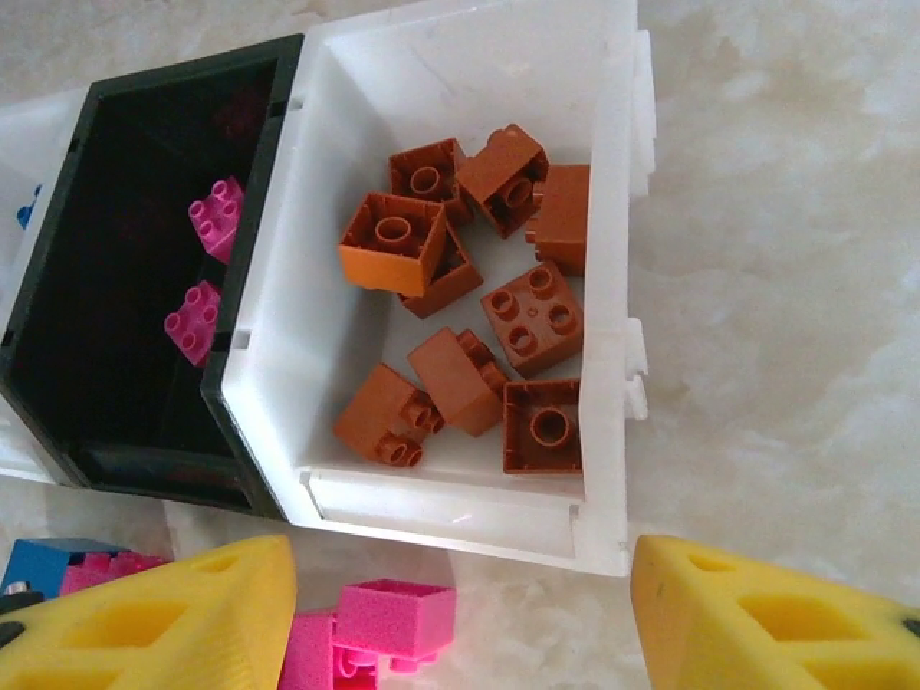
With the photo rotated by two full turns, is the pink block seen at (x=397, y=618) to the right or left of the blue lego seen at (x=39, y=561)? Right
In this photo, which way should my eyes move to go from the pink block seen at (x=397, y=618) to the pink lego seen at (x=190, y=327), left or right? Left
From the camera's view, is it false that the pink lego seen at (x=190, y=327) is to the left of the gripper? No
If you pull the blue lego seen at (x=39, y=561) toward the centre of the photo, on which side of it are you, right or left? Right
